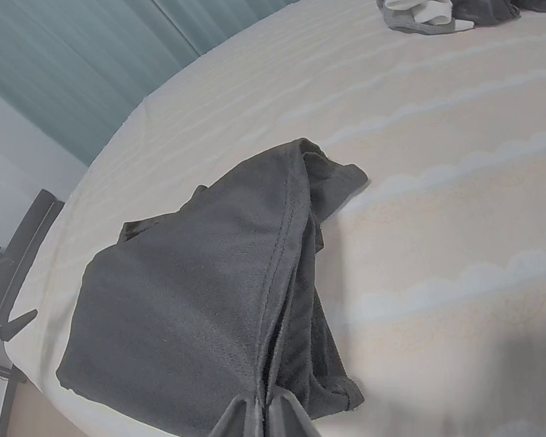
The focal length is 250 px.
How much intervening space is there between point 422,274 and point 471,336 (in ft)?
0.132

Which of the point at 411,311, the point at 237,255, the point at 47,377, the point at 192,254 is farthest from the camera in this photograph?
the point at 47,377

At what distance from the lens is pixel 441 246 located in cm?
12.6

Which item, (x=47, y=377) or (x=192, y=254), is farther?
(x=47, y=377)

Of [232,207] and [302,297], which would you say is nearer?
[302,297]

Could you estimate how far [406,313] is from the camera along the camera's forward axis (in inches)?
4.50

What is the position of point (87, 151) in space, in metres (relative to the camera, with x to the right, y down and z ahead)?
(-1.728, -0.696, 2.062)

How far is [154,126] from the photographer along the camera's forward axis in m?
0.669

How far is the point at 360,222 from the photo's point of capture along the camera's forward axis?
16.2 centimetres

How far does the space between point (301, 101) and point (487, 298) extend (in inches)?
10.78

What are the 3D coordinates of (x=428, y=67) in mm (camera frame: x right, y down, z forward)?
(159, -160, 227)

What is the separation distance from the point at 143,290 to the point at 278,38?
2.158 feet

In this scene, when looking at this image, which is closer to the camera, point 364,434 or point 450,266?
point 364,434

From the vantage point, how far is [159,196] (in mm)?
346

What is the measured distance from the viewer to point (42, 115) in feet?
5.523

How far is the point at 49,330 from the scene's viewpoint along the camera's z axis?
1.052ft

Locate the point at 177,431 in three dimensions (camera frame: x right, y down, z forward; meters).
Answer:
(-0.057, 0.126, 0.114)

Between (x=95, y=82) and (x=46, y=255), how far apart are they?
160.4 centimetres

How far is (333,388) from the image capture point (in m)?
0.097

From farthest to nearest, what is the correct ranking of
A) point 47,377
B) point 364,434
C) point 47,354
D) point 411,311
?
point 47,354 > point 47,377 > point 411,311 > point 364,434

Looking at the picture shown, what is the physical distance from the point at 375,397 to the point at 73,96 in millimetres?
2451

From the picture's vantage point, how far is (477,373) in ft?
0.266

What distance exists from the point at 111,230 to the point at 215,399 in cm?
37.2
